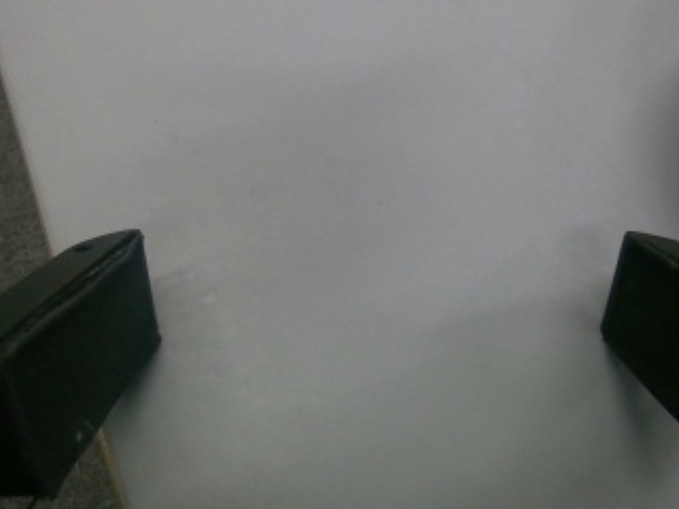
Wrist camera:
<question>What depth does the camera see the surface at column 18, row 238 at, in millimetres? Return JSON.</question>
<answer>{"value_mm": 814}</answer>
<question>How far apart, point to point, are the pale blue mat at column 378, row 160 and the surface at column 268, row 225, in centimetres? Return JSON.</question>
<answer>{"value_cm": 3.3}</answer>
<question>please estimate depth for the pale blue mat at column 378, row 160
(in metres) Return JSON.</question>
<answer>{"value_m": 0.117}</answer>
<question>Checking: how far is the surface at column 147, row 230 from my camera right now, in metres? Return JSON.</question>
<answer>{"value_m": 0.111}</answer>
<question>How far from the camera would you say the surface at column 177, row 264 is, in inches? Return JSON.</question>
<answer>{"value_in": 4.3}</answer>
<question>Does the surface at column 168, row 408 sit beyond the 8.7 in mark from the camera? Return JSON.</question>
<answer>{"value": false}</answer>
